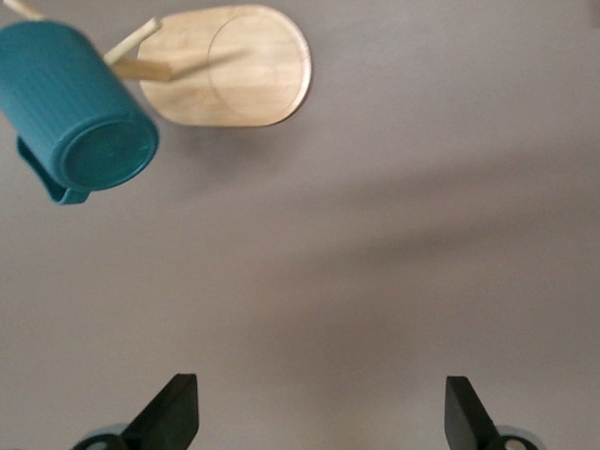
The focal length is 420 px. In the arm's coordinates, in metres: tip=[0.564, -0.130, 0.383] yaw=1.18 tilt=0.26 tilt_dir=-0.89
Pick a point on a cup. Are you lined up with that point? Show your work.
Cup: at (76, 113)
Spot straight below the gripper: (380, 179)
Error right in the image ≈ -0.178 m
Error up in the image ≈ 0.100 m
Image right, in the arm's axes = (cos(yaw), sin(yaw)) = (cos(1.18), sin(1.18)) = (0.381, 0.925)
Image up, in the arm's axes = (-sin(yaw), cos(yaw)) = (-0.925, 0.381)
Move = error right × image right + error up × image up = -0.178 × (0.381, 0.925) + 0.100 × (-0.925, 0.381) = (-0.160, -0.127) m
Goal = tip + move = (0.564, -0.130) + (-0.160, -0.127) = (0.404, -0.257) m
Distance to move = √((-0.160)² + (-0.127)²) = 0.204 m
Lined up (within 0.02 m)? 0.204 ≥ 0.02, so no
